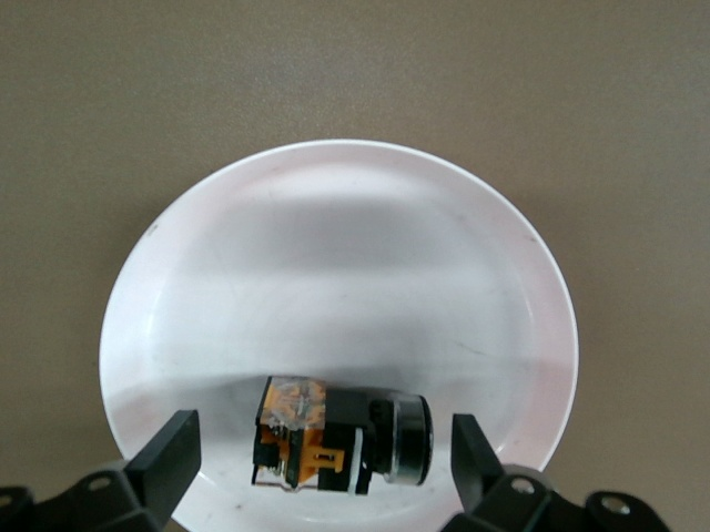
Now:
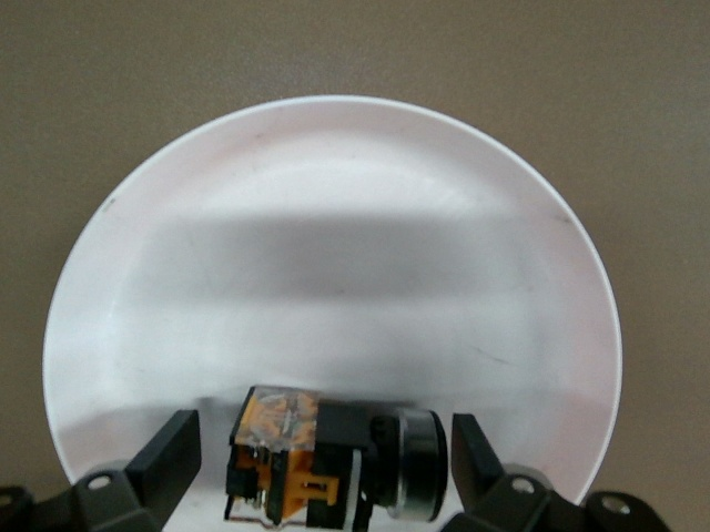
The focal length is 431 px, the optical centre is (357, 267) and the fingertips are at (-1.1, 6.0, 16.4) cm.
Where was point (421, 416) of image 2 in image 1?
[411, 400]
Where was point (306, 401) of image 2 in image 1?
[316, 388]
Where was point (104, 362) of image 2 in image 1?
[146, 358]
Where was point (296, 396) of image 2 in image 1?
[307, 384]
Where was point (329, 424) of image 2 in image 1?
[336, 407]
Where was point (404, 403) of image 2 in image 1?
[397, 389]
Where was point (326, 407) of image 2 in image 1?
[333, 393]
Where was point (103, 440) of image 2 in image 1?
[144, 418]
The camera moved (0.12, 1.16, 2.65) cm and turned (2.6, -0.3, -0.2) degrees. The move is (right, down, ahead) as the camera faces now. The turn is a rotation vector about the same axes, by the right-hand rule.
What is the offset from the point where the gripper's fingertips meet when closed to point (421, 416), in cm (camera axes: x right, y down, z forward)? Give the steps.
Same point in image 1: (411, 400)
Lens distortion: small
With the camera's turn undone = (411, 400) rotated by (-2.6, 0.3, 0.2) degrees = (414, 422)
Disparity in x = 414 - 421 = -7 px, too small to triangulate
Estimated depth: about 14.4 cm
Right of the camera = (x - centre x) * depth / focal length = (421 - 357) * 14.4 / 431 = 2.1 cm
Down from the camera = (y - centre y) * depth / focal length = (416 - 267) * 14.4 / 431 = 5.0 cm
From the fingertips = (right, down, depth) - fingertips = (2.1, 5.0, 14.4) - (-1.1, 6.0, 16.4) = (3.2, -1.0, -2.0) cm
Would closing now pinch that exact spot? maybe
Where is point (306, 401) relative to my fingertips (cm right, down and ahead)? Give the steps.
Same point in image 1: (316, 388)
Lens distortion: small
With the camera's turn undone = (316, 388) rotated by (-2.6, 0.3, 0.2) degrees = (317, 409)
Disparity in x = 317 - 306 = 11 px
Pixels from centre = 317 - 357 = -40 px
Depth = (focal length * move right - pixels from centre * move ahead) / disparity = (431 * 0.12 - (-40) * 2.65) / 11 = (51.72 - (-106)) / 11 = 157.72 / 11 = 14.3 cm
Right of the camera = (x - centre x) * depth / focal length = (306 - 357) * 14.3 / 431 = -1.7 cm
Down from the camera = (y - centre y) * depth / focal length = (401 - 267) * 14.3 / 431 = 4.4 cm
From the fingertips = (right, down, depth) - fingertips = (-1.7, 4.4, 14.3) - (-1.1, 6.0, 16.4) = (-0.6, -1.6, -2.1) cm
Would closing now pinch that exact spot? maybe
